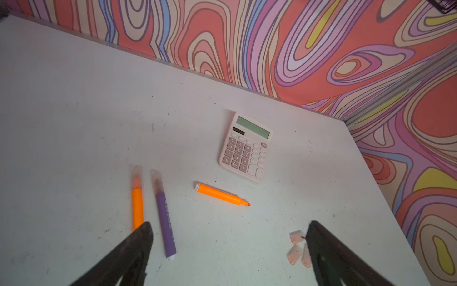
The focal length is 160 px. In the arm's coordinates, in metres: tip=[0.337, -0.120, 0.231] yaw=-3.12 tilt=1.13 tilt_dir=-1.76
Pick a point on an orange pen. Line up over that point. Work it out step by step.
Orange pen: at (202, 189)
Spot straight below the gripper: (172, 252)
Gap right in the image: about 0.037 m
Gap up in the image: about 0.097 m
Image right, in the arm's axes = (cos(yaw), sin(yaw)) = (cos(-3.12), sin(-3.12)) = (-1.000, -0.022)
Image up, in the arm's axes = (-sin(yaw), cos(yaw)) = (0.022, -1.000)
Move = gap right * image right + gap up * image up = 0.037 * (-1.000, -0.022) + 0.097 * (0.022, -1.000) = (-0.035, -0.098) m
Goal = tip + move = (0.337, -0.120) + (-0.035, -0.098) = (0.302, -0.218) m
Length of the move = sqrt((-0.035)^2 + (-0.098)^2) = 0.104 m
Lined up before moving (within 0.02 m)? 0.104 >= 0.02, so no
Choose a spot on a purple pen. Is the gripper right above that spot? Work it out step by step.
Purple pen: at (156, 178)
Spot straight below the gripper: (172, 252)
Gap right in the image: about -0.050 m
Gap up in the image: about 0.108 m
Image right, in the arm's axes = (cos(yaw), sin(yaw)) = (cos(-3.12), sin(-3.12)) = (-1.000, -0.022)
Image up, in the arm's axes = (-sin(yaw), cos(yaw)) = (0.022, -1.000)
Move = gap right * image right + gap up * image up = -0.050 * (-1.000, -0.022) + 0.108 * (0.022, -1.000) = (0.052, -0.107) m
Goal = tip + move = (0.337, -0.120) + (0.052, -0.107) = (0.389, -0.227) m
Length of the move = sqrt(0.052^2 + (-0.107)^2) = 0.119 m
Lined up (within 0.02 m)? 0.119 >= 0.02, so no
